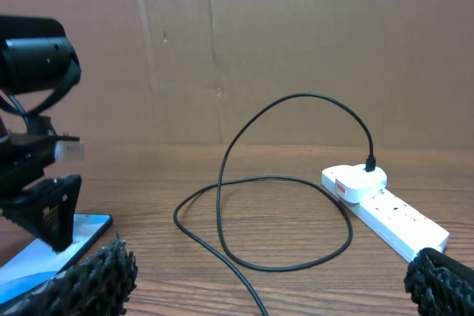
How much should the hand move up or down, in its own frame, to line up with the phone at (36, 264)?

Down: 6.9in

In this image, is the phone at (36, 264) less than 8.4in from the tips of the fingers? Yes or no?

No

